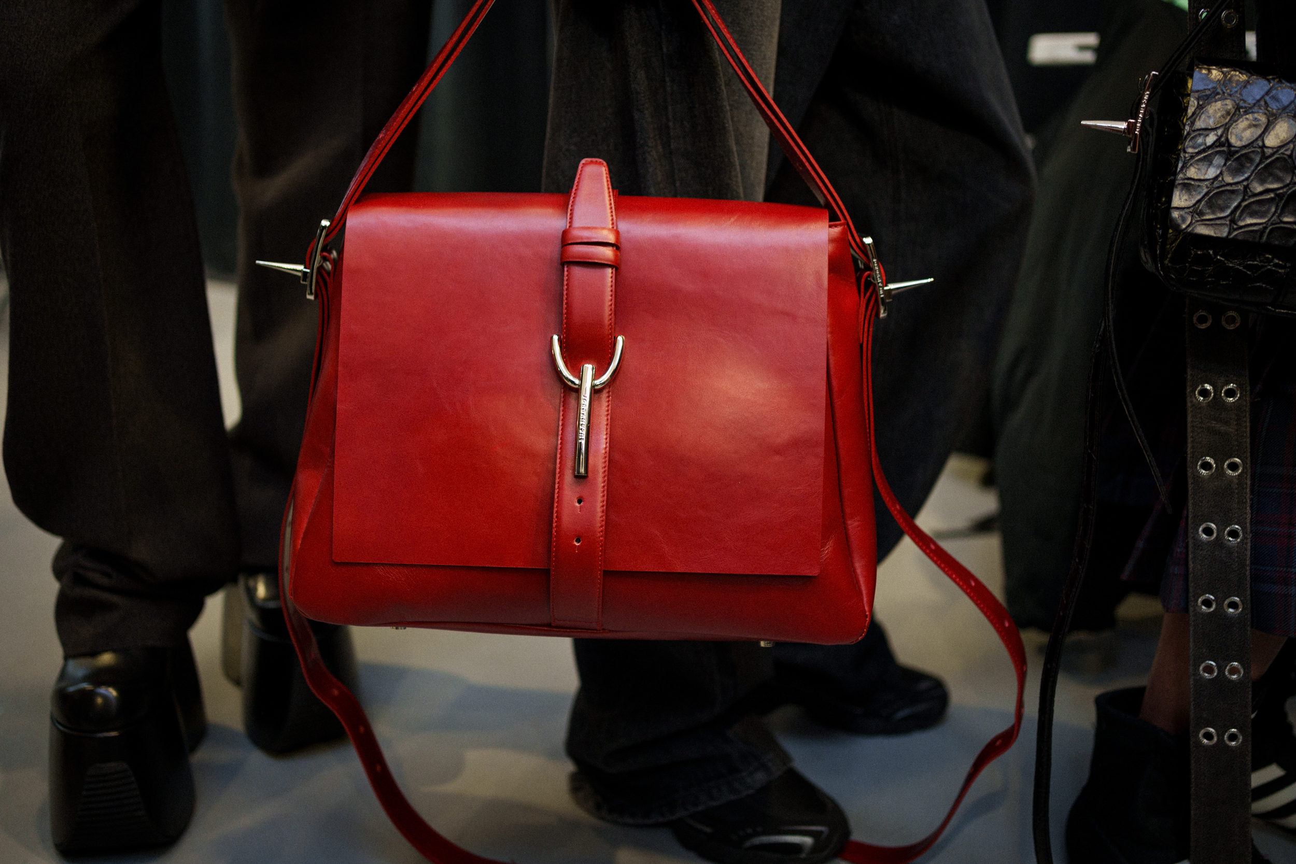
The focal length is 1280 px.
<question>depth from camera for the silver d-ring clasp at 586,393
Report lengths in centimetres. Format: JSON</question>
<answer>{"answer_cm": 72.1}</answer>
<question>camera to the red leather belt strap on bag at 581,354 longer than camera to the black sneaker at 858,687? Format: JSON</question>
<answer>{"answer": false}</answer>
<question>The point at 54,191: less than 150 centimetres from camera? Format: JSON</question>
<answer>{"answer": true}</answer>
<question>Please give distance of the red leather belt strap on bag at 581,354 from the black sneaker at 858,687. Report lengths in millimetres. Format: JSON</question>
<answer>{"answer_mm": 506}</answer>
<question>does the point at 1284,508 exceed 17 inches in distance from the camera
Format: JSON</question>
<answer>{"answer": true}</answer>
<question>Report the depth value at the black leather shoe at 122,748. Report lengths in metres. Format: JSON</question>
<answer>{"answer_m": 0.916}</answer>
